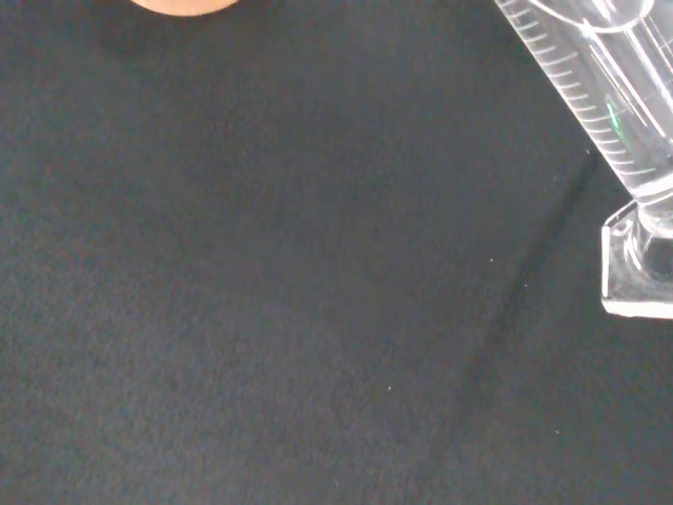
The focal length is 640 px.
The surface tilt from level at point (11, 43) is 0°.
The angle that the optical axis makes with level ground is 87°.
